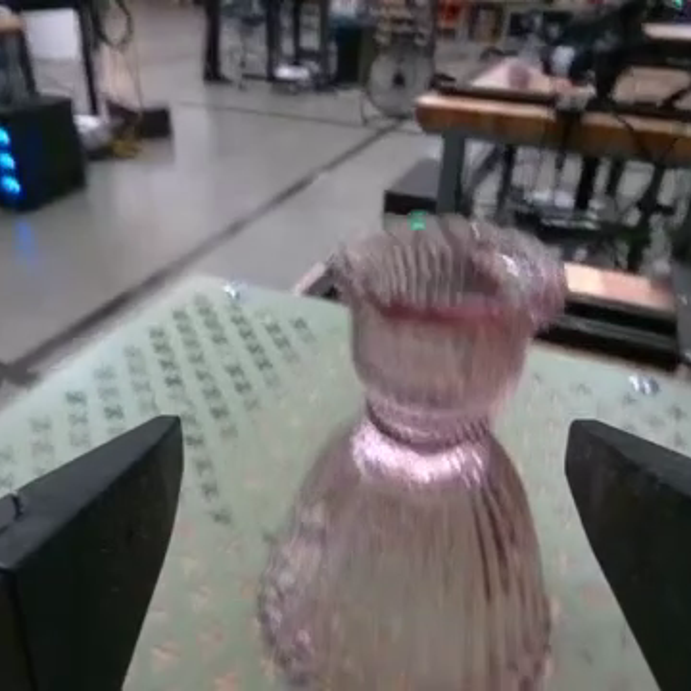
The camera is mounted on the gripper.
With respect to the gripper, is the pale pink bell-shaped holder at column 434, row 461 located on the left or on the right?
right

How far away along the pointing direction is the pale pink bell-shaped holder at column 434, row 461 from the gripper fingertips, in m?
0.007

